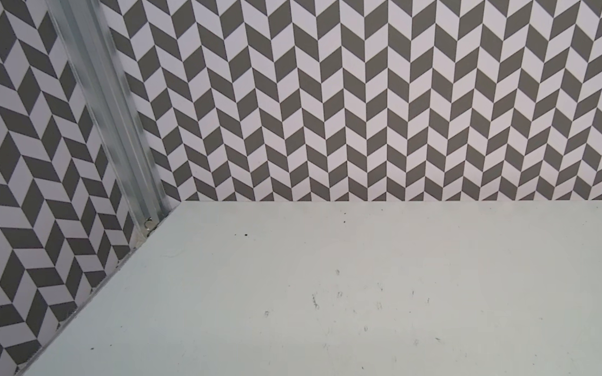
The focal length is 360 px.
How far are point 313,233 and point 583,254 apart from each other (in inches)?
11.17

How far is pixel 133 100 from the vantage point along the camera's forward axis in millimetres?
480

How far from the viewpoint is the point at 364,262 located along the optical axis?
34.8cm

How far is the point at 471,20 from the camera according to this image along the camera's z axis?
37.4 centimetres

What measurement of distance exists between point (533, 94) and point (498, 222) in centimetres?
14.1

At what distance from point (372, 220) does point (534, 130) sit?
0.708ft

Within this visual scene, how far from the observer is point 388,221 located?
41.2cm

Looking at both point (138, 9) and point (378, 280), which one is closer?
point (378, 280)

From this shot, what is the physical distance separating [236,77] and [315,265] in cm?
22.4

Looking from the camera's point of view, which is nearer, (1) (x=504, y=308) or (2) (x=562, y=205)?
(1) (x=504, y=308)

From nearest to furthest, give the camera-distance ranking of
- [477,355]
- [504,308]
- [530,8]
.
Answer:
[477,355] → [504,308] → [530,8]

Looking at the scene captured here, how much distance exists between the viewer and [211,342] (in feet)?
0.930

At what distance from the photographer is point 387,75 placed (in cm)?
41.1

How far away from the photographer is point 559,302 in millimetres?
268

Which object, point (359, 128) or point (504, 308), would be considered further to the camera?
point (359, 128)

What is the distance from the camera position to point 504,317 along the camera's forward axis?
0.262 m

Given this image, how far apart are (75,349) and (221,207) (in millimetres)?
212

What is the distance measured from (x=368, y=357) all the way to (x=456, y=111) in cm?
28.9

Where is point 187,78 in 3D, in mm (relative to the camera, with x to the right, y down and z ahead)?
(-122, -113, 457)

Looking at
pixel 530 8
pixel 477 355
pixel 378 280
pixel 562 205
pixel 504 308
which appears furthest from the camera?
pixel 562 205

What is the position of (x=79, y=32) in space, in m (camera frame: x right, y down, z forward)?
(-0.213, -0.140, 0.426)

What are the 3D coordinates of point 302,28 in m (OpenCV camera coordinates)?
(0.006, -0.154, 0.410)

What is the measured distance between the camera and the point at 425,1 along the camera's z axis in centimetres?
37.6
